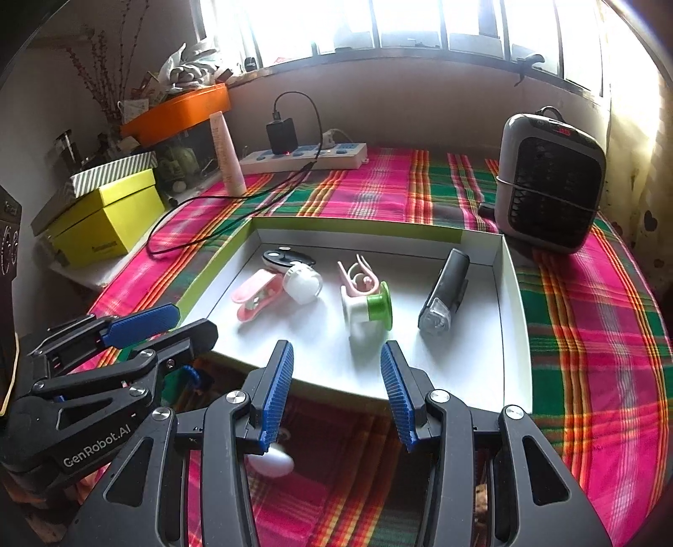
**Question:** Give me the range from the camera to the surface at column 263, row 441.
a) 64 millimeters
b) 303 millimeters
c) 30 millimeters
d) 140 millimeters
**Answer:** a)

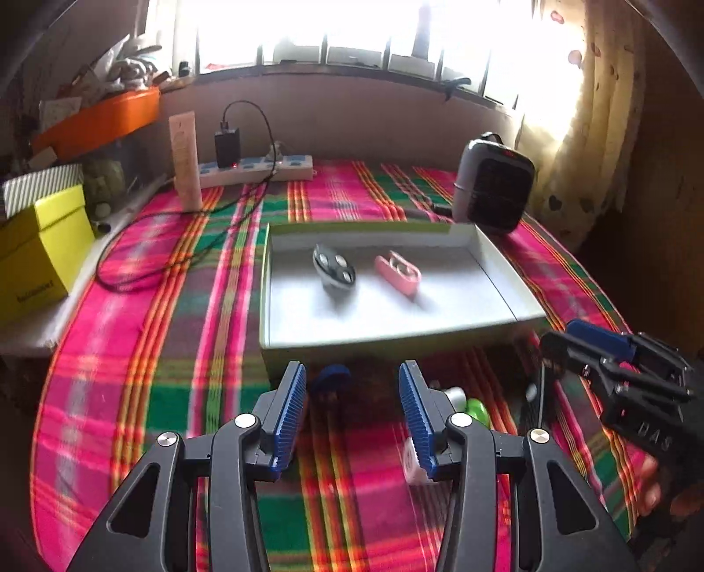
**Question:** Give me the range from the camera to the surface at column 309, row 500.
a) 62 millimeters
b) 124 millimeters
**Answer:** b)

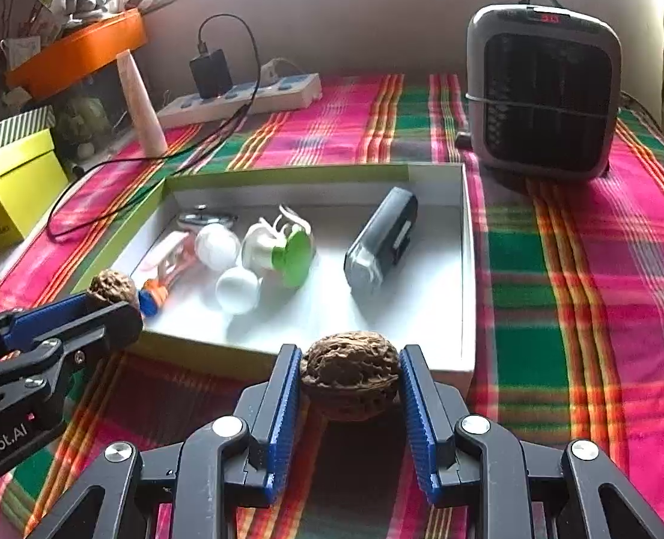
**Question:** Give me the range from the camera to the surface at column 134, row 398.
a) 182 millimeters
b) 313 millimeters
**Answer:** a)

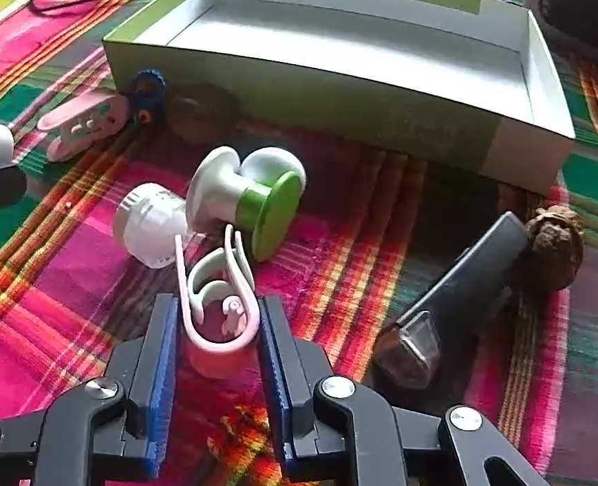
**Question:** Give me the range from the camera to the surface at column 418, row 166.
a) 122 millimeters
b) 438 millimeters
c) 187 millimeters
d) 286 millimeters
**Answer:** c)

